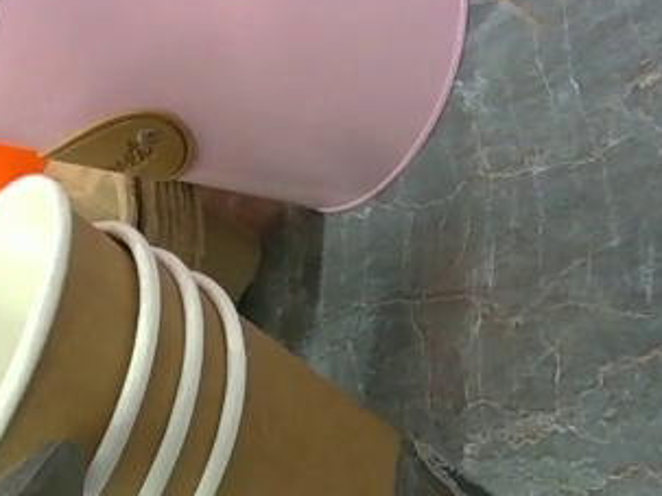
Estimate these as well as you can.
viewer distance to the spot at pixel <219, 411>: 0.165 meters
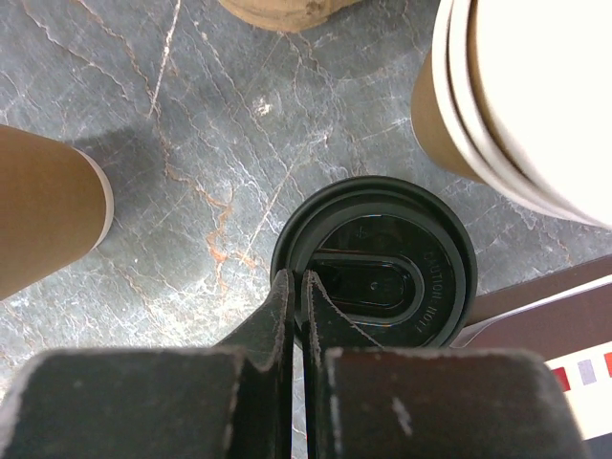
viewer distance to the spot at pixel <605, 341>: 0.195 meters
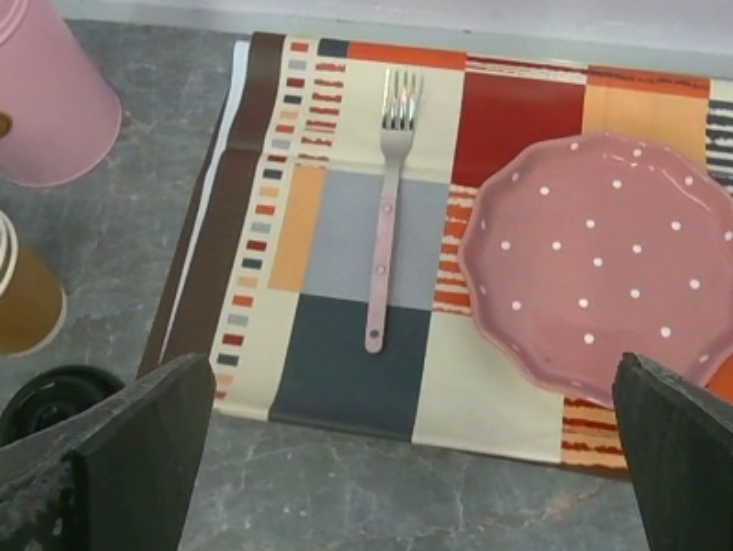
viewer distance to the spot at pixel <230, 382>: 0.480 meters
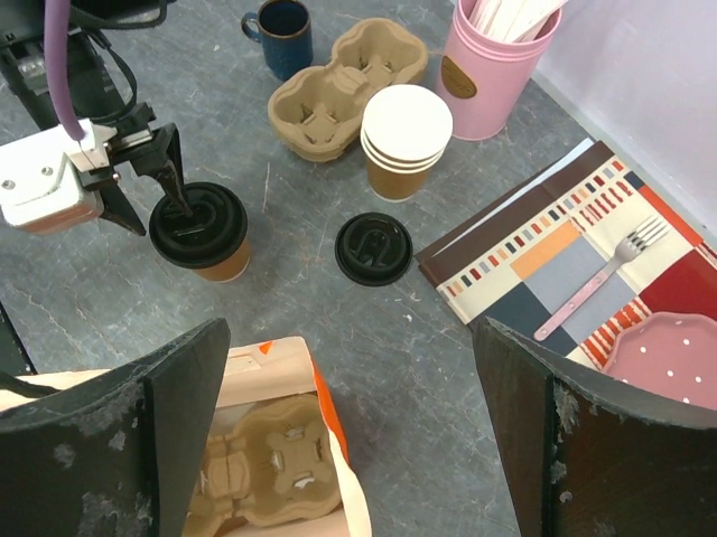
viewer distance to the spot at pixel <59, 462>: 0.065 meters
